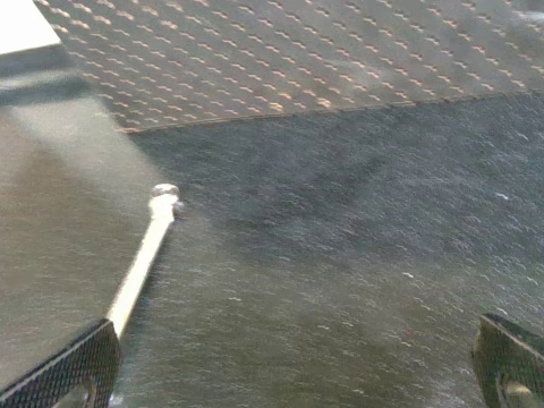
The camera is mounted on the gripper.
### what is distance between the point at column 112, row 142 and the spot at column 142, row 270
Just about 21.2 centimetres.

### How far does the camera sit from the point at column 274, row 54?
Approximately 33.2 centimetres.

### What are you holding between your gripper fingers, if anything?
Nothing, the gripper is open.

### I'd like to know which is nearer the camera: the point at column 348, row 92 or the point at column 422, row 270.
It looks like the point at column 422, row 270 is nearer.

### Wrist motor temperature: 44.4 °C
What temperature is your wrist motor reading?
44.4 °C

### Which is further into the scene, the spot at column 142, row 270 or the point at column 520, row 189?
That would be the spot at column 142, row 270.

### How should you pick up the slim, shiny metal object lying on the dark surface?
Close the fingers gently across its narrow shaft and lift it straight up.

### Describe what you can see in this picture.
A slim, shiny metal object with a rounded end lies on a dark surface near a textured dark area, with two ridged black gripper fingers at the lower edges.

